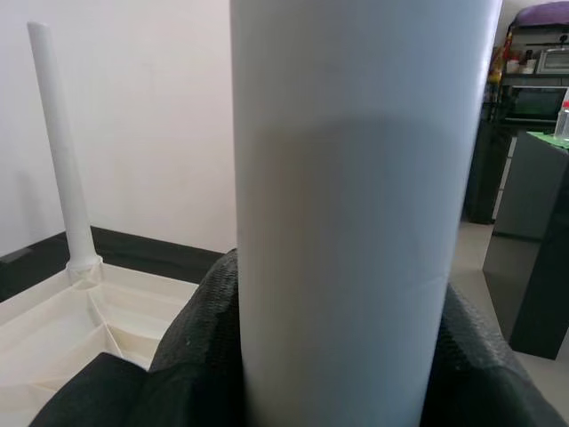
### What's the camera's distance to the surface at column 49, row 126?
It's roughly 18.0in from the lens.

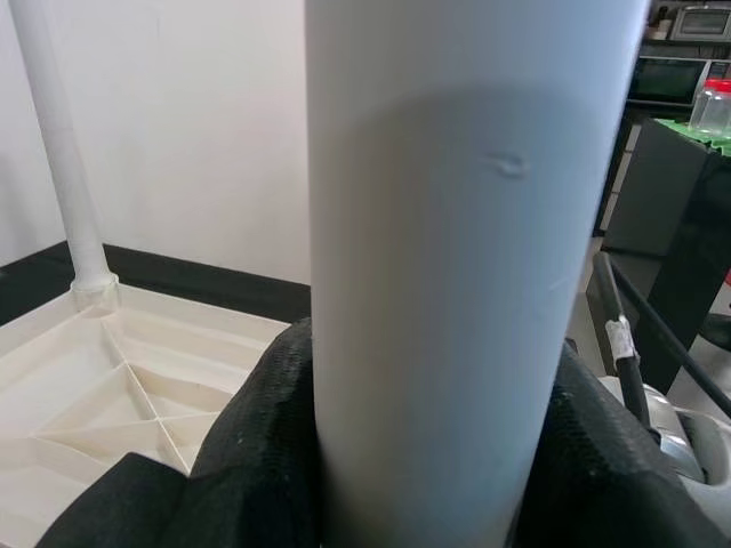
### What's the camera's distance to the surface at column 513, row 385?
It's roughly 2.1in from the lens.

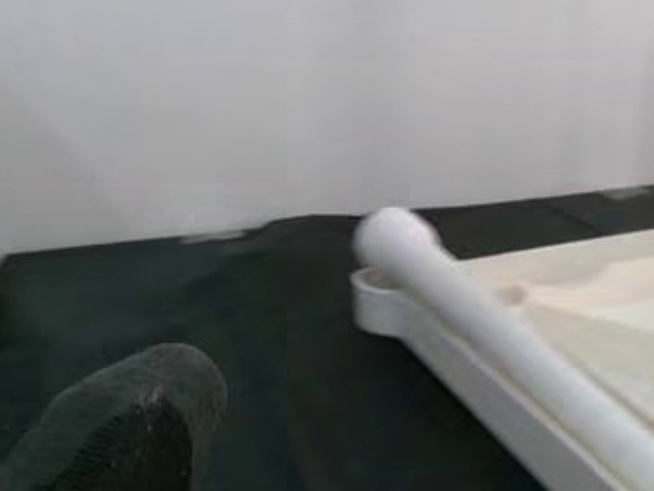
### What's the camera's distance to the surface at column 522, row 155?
It's roughly 30.2in from the lens.

